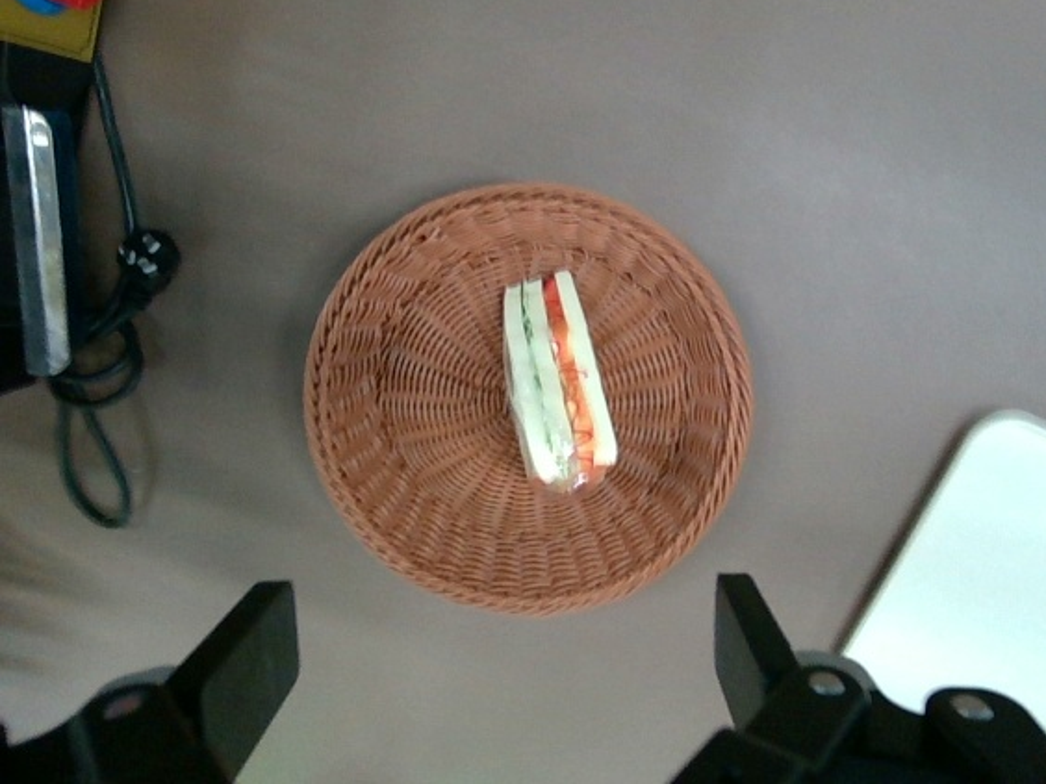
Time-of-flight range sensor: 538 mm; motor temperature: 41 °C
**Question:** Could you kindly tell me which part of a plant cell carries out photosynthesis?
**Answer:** The chloroplast

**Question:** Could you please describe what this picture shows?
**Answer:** A wrapped sandwich sits in a round woven basket on a grey surface, with a coiled black cable to the left, a pale flat object with rounded corners to the right, and black gripper fingers at the bottom.

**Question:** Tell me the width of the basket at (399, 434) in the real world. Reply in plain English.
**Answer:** The real width of the basket at (399, 434) is roughly 11.5 inches.

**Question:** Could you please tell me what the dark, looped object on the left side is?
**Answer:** It is a black power cable with a plug.

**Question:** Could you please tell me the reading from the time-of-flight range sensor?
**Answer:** 538 mm

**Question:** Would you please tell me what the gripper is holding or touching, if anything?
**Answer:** The gripper is open and does not appear to be holding anything.

